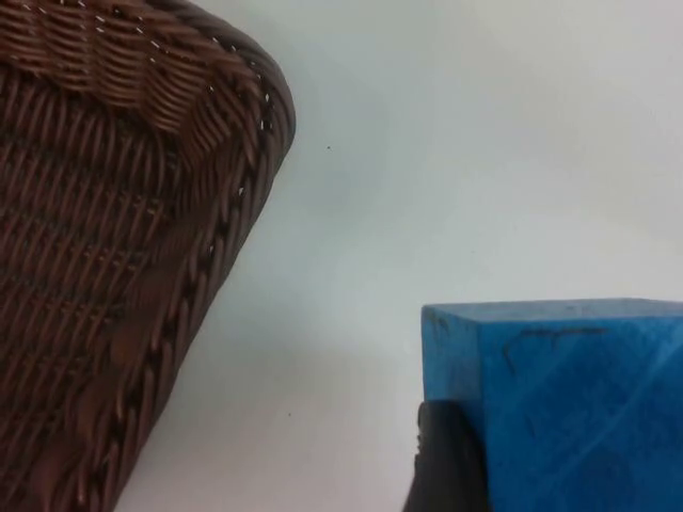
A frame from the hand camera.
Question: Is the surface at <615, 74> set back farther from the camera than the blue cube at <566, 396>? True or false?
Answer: true

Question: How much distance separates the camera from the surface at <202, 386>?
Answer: Looks like 25.9 centimeters.

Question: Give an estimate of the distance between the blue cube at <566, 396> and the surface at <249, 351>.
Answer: Approximately 17.9 centimeters.

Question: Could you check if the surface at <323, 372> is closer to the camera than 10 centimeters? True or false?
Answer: false

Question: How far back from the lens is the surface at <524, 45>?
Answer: Around 30.2 centimeters.

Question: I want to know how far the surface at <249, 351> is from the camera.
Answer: Maybe 26.3 centimeters.

